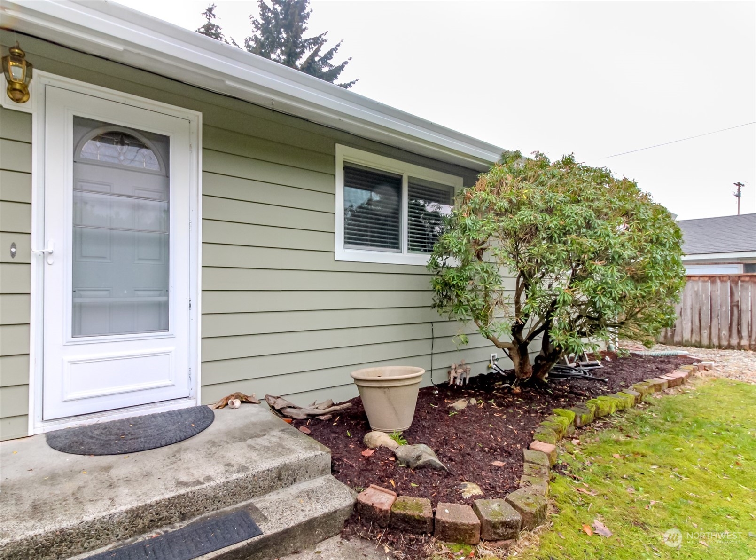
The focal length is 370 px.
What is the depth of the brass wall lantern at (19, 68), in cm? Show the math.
Edges: (16, 41), (28, 100)
Real size ≈ 32.9 cm
Apparent size = √((28 - 16)² + (100 - 41)²) = 60 px
Depth = focal length · real size / apparent size = 370 · 32.9 / 60 = 202.9 cm
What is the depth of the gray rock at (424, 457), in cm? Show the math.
Edges: (394, 451), (447, 471)
Real size ≈ 35.2 cm
Apparent size = √((447 - 394)² + (471 - 451)²) = 57 px
Depth = focal length · real size / apparent size = 370 · 35.2 / 57 = 228.5 cm
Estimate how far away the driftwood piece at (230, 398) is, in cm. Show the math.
Edges: (208, 405), (258, 399)
Real size ≈ 38.0 cm
Apparent size = √((258 - 208)² + (405 - 399)²) = 50 px
Depth = focal length · real size / apparent size = 370 · 38.0 / 50 = 281.2 cm
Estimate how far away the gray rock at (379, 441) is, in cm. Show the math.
Edges: (363, 441), (399, 444)
Real size ≈ 24.7 cm
Apparent size = √((399 - 363)² + (444 - 441)²) = 36 px
Depth = focal length · real size / apparent size = 370 · 24.7 / 36 = 253.9 cm
